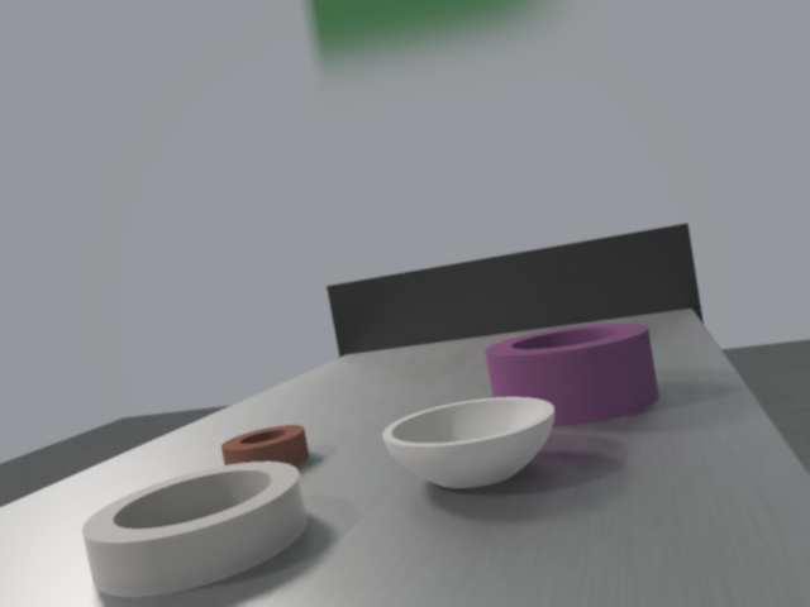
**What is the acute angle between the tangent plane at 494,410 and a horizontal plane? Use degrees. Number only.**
71

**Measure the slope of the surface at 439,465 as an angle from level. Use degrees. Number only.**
58

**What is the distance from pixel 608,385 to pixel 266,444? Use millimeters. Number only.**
224

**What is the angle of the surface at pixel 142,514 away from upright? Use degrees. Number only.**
0

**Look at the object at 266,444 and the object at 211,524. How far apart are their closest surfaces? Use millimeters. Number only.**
54

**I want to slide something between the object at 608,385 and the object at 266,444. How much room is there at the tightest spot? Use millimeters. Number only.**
135

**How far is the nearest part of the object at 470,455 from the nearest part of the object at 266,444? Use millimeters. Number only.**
92

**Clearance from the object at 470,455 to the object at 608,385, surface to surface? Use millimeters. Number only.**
38

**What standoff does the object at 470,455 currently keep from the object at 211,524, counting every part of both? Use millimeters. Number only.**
47

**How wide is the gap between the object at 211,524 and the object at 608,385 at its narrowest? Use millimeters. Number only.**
163

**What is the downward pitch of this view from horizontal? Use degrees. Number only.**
3

